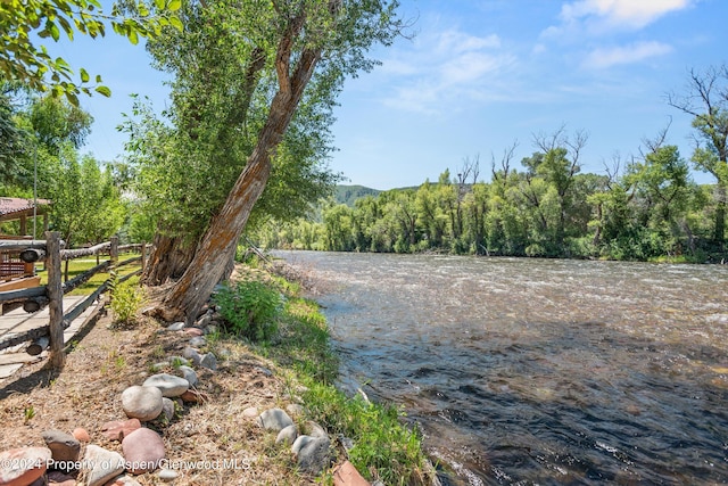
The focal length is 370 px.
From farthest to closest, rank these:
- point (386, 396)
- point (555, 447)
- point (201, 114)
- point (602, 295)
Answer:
point (602, 295) → point (201, 114) → point (386, 396) → point (555, 447)

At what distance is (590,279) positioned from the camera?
20.8 meters

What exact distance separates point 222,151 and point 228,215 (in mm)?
2457

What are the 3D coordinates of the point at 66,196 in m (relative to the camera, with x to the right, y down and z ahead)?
(-12.45, -1.95, 15.59)

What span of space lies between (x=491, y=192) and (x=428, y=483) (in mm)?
53609

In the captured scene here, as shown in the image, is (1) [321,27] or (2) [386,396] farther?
(1) [321,27]

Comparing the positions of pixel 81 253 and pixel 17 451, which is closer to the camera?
pixel 17 451

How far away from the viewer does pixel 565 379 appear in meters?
6.63

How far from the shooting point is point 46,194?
19719 mm

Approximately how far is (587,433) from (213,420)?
4624mm

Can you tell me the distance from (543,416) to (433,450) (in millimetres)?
1935

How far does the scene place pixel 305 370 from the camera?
5840 millimetres

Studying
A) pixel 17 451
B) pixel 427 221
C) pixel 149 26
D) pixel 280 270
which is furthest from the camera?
pixel 427 221

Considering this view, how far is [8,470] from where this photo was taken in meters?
2.39

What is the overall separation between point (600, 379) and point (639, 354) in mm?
2058

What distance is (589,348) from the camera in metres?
8.33

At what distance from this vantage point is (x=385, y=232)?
69.7m

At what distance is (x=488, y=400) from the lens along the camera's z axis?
19.1ft

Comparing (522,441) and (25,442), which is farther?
(522,441)

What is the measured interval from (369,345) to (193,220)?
202 inches

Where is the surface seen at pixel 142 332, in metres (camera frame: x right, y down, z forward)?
(-3.56, 1.45, 6.00)

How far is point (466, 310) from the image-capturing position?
1242 cm

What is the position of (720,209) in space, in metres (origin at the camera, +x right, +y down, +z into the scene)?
(32.98, -3.05, 34.47)
